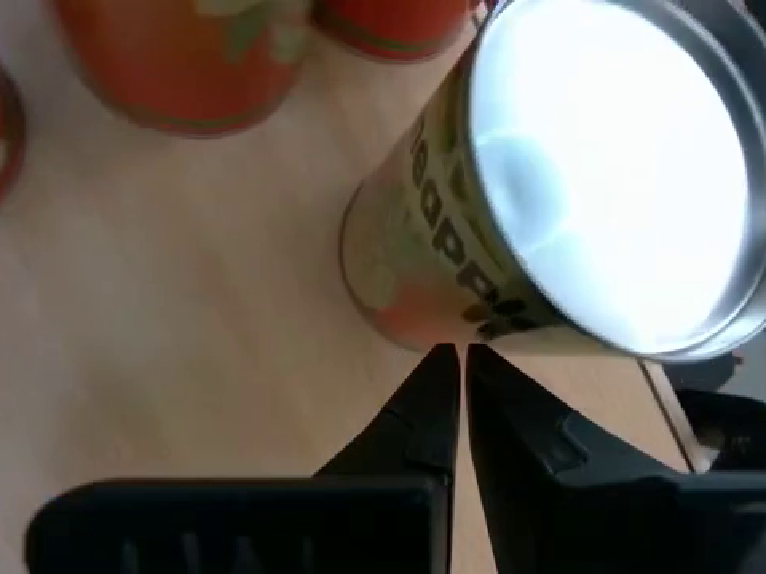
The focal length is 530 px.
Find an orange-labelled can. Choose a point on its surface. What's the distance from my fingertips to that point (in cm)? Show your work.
Where the fingertips would meet: at (475, 375), depth ≈ 10.9 cm
Orange-labelled can: at (402, 31), depth ≈ 16.6 cm
Ahead = object depth - fingertip depth = 16.6 - 10.9 = 5.7 cm
Right of the fingertips ≈ -1.7 cm
Down from the fingertips ≈ -9.9 cm
Distance = sqrt(ahead^2 + right^2 + down^2) = sqrt(5.7^2 + (-1.7)^2 + (-9.9)^2) = 11.5 cm
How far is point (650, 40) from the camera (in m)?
0.099
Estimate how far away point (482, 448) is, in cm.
8.9
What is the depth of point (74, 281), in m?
0.142
